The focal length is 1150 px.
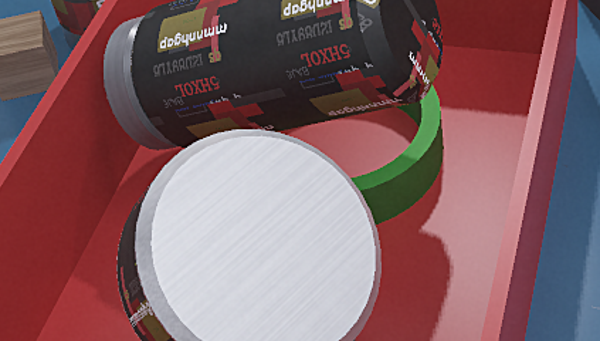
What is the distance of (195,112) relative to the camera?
1.542 feet

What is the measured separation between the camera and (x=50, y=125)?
472 millimetres

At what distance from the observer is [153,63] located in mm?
471

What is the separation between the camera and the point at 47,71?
1.918 feet

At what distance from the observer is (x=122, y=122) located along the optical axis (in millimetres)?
492

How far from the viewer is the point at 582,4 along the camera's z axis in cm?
58.1

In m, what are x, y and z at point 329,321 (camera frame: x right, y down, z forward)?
(0.010, 0.049, 0.379)

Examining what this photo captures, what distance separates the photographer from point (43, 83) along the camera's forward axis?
23.20 inches

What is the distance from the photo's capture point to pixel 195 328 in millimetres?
362

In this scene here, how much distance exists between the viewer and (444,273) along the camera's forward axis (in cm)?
47.4

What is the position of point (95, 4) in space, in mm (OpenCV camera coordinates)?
(-101, -82, 580)

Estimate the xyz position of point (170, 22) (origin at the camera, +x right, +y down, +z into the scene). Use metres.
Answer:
(-0.052, -0.060, 0.473)
